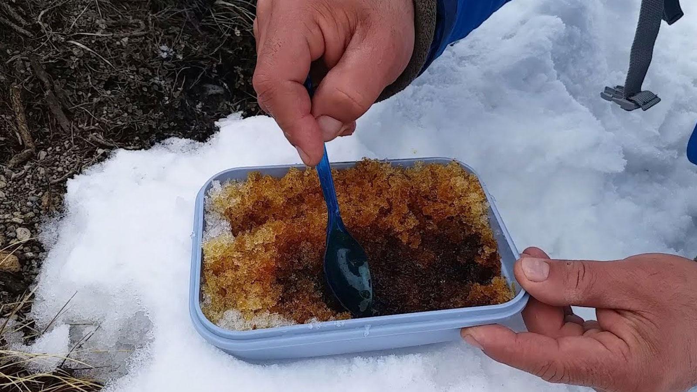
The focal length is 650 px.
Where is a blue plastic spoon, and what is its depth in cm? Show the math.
Pixel: (342, 251)
Endpoints: (306, 79), (359, 316)
Span in the image = √((359 - 306)² + (316 - 79)²) = 243 px
Real span ≈ 14.0 cm
Distance = focal length · real span / span in the image = 650 · 14.0 / 243 = 37.4 cm
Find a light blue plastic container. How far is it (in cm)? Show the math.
Pixel: (350, 328)
Endpoints: (189, 302), (526, 300)
Span in the image = √((526 - 189)² + (302 - 300)²) = 337 px
Real span ≈ 18.4 cm
Distance = focal length · real span / span in the image = 650 · 18.4 / 337 = 35.5 cm
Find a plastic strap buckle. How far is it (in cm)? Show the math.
Pixel: (631, 100)
Endpoints: (600, 94), (660, 101)
Span in the image = √((660 - 600)² + (101 - 94)²) = 60 px
Real span ≈ 4.5 cm
Distance = focal length · real span / span in the image = 650 · 4.5 / 60 = 48.8 cm
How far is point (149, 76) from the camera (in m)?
0.54
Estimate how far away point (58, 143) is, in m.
0.51
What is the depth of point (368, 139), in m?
0.50
